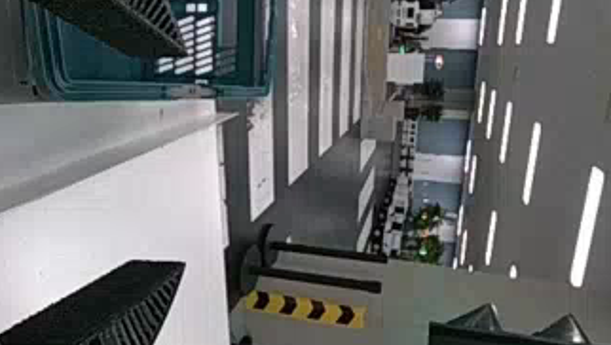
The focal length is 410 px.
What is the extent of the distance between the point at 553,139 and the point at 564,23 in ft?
4.862

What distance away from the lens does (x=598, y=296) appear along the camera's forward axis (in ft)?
8.893

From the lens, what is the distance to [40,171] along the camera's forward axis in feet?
1.295

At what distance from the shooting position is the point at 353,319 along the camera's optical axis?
8.438 feet

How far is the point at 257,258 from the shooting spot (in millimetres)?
2804

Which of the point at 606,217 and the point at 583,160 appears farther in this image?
the point at 583,160

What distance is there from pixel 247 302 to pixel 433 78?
37.559 ft

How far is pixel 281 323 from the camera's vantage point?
270.1 centimetres

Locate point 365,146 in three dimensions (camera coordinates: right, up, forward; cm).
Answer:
(108.6, 46.6, 736.8)

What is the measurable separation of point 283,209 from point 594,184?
2905 mm

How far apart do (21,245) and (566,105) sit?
552.9 cm

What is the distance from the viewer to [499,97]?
351.64 inches

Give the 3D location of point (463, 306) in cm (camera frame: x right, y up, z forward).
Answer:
(105.8, -89.2, 270.3)

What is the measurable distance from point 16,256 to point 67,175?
8.1cm

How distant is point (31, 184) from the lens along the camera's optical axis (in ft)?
1.227

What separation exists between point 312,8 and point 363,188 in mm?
4437

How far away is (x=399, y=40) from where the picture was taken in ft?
30.590

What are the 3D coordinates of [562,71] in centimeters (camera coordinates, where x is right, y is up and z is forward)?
(324.2, 128.1, 493.0)

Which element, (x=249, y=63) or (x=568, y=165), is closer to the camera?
(x=249, y=63)

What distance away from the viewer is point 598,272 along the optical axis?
3.502 metres

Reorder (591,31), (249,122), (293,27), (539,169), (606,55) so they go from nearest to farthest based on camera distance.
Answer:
(249,122), (293,27), (606,55), (591,31), (539,169)

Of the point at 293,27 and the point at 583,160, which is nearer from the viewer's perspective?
the point at 293,27

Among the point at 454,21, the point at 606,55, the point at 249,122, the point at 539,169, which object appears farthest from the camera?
the point at 454,21
